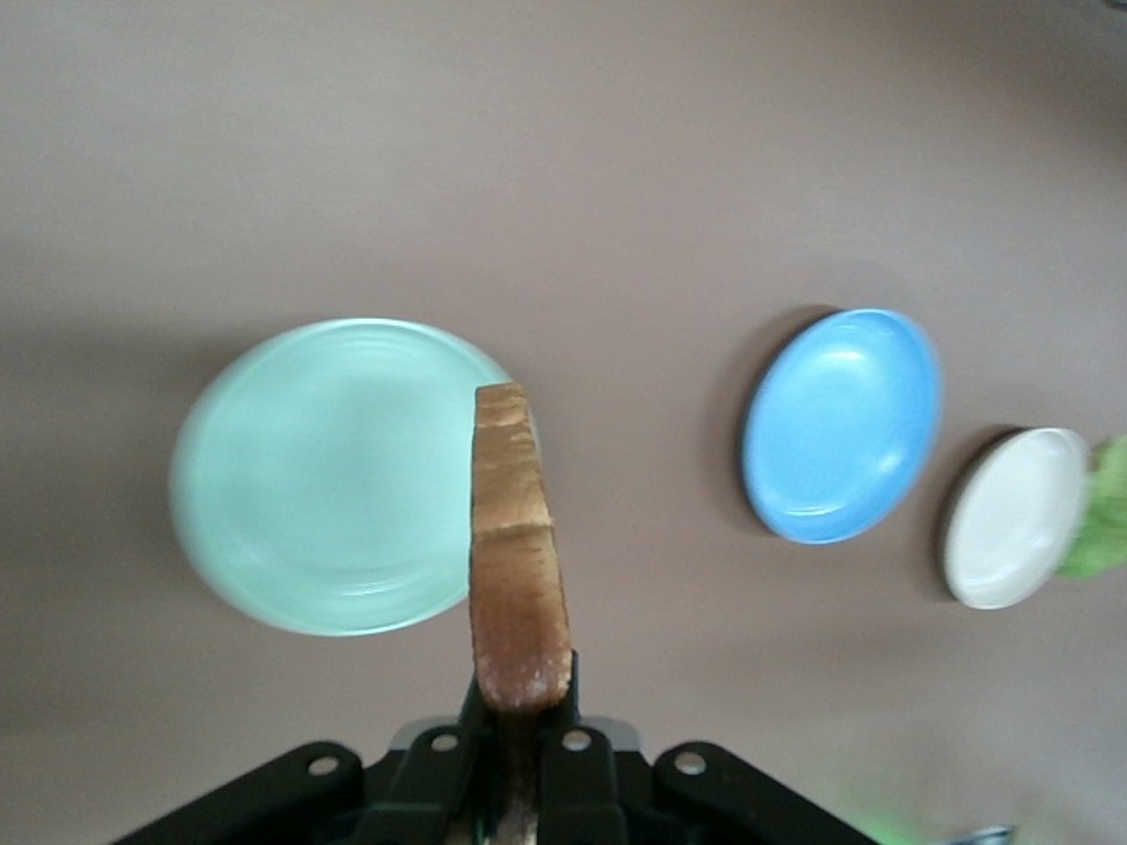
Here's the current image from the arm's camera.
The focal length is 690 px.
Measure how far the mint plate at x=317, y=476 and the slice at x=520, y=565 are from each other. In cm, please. roughly 31.4cm
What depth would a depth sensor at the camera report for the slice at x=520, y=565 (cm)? 13.2cm from the camera.
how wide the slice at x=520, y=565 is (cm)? Probably around 1.7cm.
